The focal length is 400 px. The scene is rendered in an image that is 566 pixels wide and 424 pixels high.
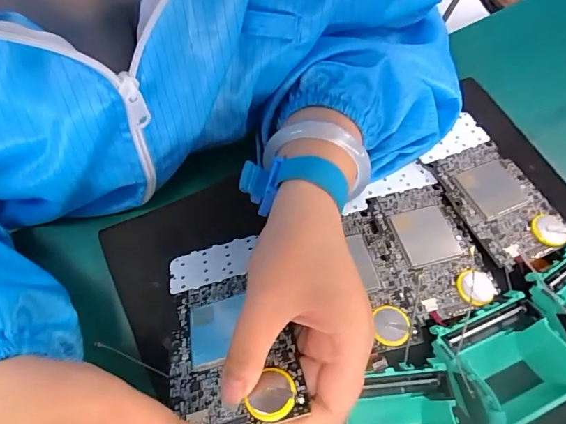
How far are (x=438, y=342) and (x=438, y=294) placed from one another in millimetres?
40

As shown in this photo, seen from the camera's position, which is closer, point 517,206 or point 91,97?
point 91,97

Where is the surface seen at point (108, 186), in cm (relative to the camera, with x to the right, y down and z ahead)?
(-10.5, -1.5, 23.6)

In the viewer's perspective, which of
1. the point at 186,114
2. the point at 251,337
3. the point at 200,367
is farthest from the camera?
the point at 186,114

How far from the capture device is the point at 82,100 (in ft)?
0.61

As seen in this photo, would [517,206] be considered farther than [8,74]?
Yes

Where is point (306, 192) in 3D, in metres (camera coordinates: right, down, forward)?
(0.012, -0.010, 0.219)

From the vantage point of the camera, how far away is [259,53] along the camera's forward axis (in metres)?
0.23

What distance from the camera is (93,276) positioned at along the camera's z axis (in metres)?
0.28

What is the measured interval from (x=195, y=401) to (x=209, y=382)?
0.43 inches

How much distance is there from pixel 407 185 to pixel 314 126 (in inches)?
3.77

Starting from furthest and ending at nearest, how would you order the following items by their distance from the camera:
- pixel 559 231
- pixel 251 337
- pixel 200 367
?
pixel 559 231
pixel 200 367
pixel 251 337

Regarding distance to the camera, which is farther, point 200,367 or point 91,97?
point 200,367

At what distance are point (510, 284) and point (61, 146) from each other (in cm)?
29.0

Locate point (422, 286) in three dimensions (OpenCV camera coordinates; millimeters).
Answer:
(93, 50, 278)

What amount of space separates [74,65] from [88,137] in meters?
0.04

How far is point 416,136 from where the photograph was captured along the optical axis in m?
0.29

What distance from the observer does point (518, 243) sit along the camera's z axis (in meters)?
0.29

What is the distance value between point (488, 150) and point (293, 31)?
0.20 metres

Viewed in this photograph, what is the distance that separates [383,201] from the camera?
307 millimetres

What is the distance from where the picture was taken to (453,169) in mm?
321

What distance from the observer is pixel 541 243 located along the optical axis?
0.30 metres

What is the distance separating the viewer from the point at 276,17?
22.2cm
